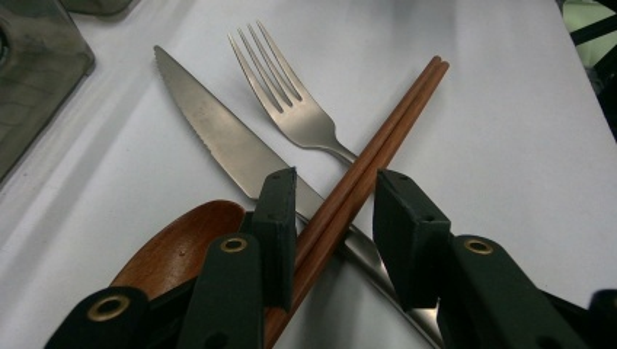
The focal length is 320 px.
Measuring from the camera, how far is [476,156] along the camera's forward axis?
0.472ft

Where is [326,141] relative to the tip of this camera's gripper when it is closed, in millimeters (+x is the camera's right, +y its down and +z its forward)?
(-2, -22, 26)

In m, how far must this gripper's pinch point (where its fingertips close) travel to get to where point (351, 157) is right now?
0.027

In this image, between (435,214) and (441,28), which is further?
(441,28)

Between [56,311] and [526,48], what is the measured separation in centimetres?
25.6

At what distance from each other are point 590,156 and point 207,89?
185 millimetres

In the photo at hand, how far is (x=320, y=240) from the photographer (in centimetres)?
10.6

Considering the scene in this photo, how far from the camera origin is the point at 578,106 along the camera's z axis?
0.536 feet

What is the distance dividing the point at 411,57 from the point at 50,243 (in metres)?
0.186

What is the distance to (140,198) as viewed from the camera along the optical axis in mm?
124

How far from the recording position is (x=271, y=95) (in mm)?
145

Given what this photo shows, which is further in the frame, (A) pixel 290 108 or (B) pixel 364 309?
(A) pixel 290 108

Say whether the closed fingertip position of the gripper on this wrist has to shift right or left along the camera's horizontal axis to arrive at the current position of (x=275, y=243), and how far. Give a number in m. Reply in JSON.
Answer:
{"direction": "left", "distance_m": 0.017}

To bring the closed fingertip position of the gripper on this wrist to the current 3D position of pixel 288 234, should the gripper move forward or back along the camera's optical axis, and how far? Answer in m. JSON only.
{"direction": "back", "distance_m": 0.041}

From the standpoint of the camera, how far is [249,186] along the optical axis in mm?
124

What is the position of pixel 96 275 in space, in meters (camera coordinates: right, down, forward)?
(-0.073, 0.035, 0.109)

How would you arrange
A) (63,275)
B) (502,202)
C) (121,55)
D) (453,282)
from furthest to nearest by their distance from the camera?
(121,55) > (502,202) > (63,275) > (453,282)

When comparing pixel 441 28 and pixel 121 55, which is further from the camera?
pixel 441 28

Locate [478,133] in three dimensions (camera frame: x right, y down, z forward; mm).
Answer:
(81, -20, 151)

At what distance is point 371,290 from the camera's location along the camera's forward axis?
4.38 inches

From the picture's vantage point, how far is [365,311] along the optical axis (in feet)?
0.354

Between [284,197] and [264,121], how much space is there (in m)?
0.075

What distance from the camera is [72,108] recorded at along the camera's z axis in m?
0.143

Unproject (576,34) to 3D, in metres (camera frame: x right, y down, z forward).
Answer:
(0.839, -0.439, 0.981)

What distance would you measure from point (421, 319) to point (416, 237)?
0.049m

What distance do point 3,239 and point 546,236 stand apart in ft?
0.675

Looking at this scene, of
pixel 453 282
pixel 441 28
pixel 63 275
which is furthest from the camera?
pixel 441 28
